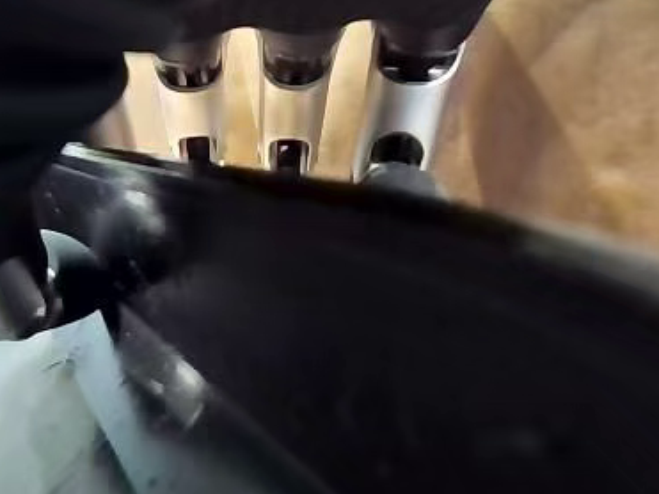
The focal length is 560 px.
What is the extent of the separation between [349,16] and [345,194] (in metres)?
0.03

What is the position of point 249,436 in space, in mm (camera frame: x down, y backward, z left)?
(38, -109, 16)

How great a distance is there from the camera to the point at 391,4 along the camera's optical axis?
0.08 meters

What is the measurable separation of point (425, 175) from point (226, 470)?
0.08m

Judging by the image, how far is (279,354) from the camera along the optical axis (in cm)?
8.9

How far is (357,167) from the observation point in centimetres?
14.2

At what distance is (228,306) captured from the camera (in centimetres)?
9.5

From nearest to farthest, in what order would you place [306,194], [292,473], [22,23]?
1. [22,23]
2. [306,194]
3. [292,473]

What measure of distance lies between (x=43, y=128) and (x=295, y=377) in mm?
52

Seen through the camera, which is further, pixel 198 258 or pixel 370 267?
pixel 198 258

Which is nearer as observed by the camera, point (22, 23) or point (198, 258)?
point (22, 23)

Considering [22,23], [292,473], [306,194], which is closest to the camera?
[22,23]

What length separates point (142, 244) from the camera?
0.363 ft

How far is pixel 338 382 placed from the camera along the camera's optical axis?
3.20 inches

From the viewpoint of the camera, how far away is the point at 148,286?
0.12 meters

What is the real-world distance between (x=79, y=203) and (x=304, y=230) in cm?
7.9

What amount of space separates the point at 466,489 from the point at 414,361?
1.6cm

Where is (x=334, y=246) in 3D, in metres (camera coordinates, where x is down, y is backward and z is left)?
(0.000, -0.069, -0.001)

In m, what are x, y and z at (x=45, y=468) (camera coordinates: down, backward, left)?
(0.049, -0.115, 0.063)

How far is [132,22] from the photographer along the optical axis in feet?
0.19

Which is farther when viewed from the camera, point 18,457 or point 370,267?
point 18,457

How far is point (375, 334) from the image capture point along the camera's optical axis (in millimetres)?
72

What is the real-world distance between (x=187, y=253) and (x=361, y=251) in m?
0.04
